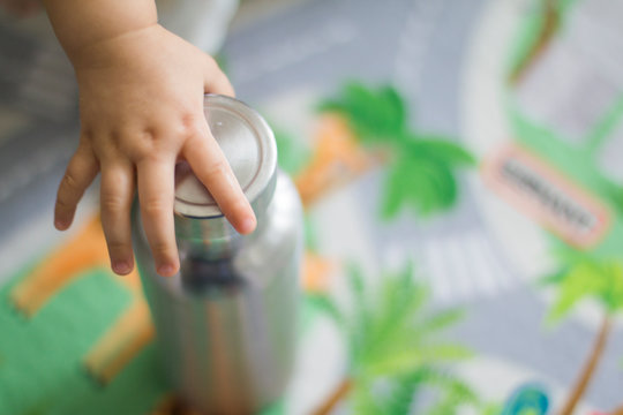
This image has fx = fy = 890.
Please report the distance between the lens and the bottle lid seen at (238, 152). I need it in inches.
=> 13.7 inches.
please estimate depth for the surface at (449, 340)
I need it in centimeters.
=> 51.9 centimeters.
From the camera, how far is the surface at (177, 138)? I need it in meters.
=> 0.336 meters.
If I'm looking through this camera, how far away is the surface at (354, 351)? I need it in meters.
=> 0.511 meters.
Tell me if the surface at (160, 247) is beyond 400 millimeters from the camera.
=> No.
